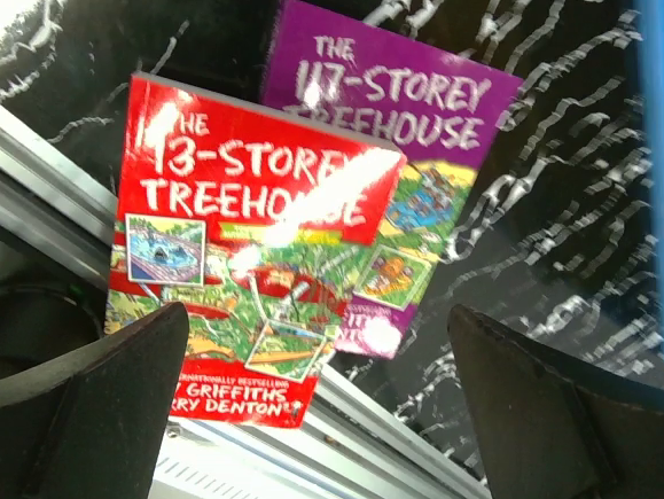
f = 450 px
depth to the purple paperback at (x=418, y=103) (cm): 23
camera depth of the red cartoon-covered paperback at (x=245, y=275) (cm): 24
more distant: the surface at (x=424, y=246) or the surface at (x=155, y=217): surface at (x=424, y=246)
real distance the red cartoon-covered paperback at (x=245, y=275) to the purple paperback at (x=418, y=103) (cm): 13
camera depth of the surface at (x=414, y=149) (cm): 25
the surface at (x=521, y=341) camera depth (cm): 11
camera range to the surface at (x=72, y=232) (cm): 25
